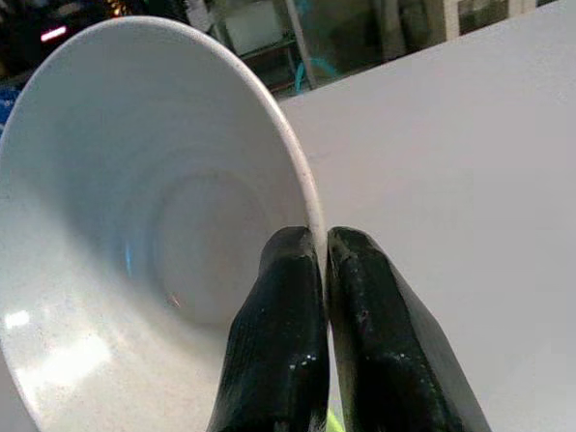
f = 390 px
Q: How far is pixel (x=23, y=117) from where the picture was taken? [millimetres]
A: about 138 mm
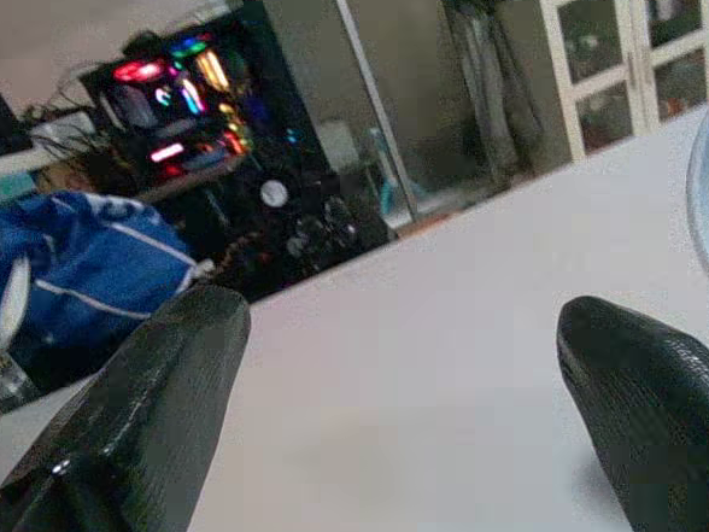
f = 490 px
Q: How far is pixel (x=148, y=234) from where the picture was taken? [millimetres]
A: about 788 mm
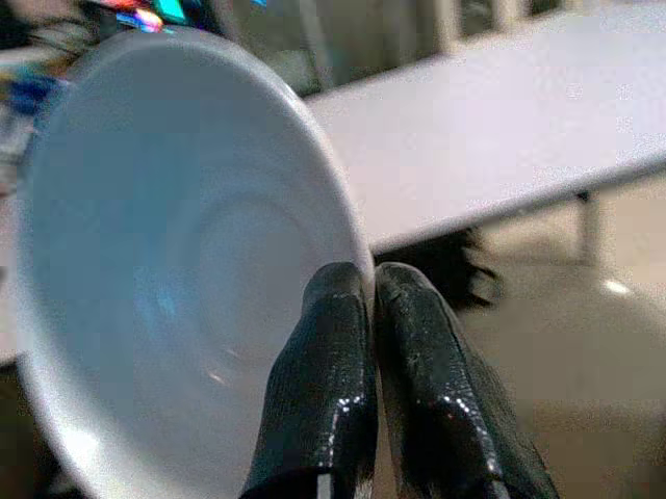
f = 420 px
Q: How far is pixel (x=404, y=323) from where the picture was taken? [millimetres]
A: about 71 mm
